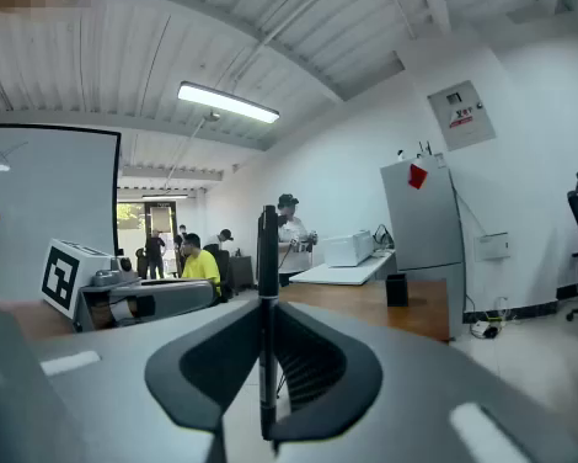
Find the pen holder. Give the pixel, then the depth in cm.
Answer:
[396, 291], 77 cm
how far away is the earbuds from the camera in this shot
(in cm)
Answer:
no earbuds in view
